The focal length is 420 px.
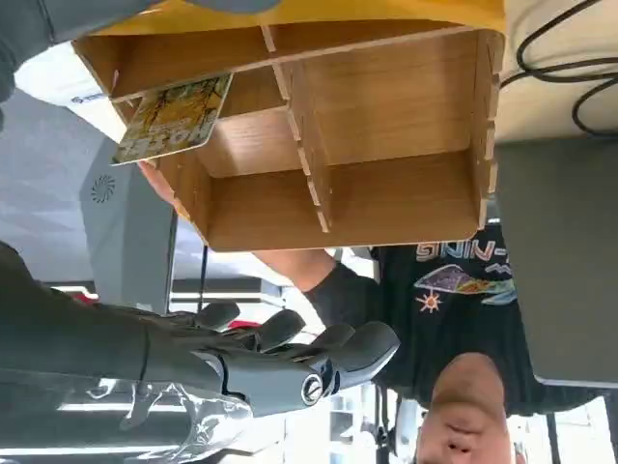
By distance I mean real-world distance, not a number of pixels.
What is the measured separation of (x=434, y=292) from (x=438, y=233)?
61.2 centimetres

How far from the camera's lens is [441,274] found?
857 mm

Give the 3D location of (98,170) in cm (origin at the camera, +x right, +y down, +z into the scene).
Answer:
(-64.4, -18.8, 122.0)

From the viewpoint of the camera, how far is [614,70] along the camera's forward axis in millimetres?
329

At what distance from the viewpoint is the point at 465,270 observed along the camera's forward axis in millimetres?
849

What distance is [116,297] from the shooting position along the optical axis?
107.3cm

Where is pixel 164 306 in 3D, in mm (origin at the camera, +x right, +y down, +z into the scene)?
(-442, 229, 1240)

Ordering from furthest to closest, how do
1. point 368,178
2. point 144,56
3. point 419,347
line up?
1. point 419,347
2. point 368,178
3. point 144,56

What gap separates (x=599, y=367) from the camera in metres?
0.269

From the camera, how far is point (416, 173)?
0.290 metres

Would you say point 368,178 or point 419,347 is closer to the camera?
point 368,178

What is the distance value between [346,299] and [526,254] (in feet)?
1.641

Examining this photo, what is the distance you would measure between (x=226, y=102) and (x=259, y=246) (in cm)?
11.2

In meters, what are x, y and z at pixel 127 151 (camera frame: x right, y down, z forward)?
(-0.084, -0.037, 0.187)

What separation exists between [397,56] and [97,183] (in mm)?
1194

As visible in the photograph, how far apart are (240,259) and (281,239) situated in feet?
13.403

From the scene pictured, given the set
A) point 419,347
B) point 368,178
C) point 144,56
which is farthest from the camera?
point 419,347

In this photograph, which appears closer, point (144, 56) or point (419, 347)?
point (144, 56)

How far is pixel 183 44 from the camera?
21.2cm

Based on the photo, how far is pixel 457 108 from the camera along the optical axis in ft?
0.854

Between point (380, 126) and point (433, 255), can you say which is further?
point (433, 255)

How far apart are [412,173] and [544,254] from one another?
13.1cm

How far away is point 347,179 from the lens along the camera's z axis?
301mm
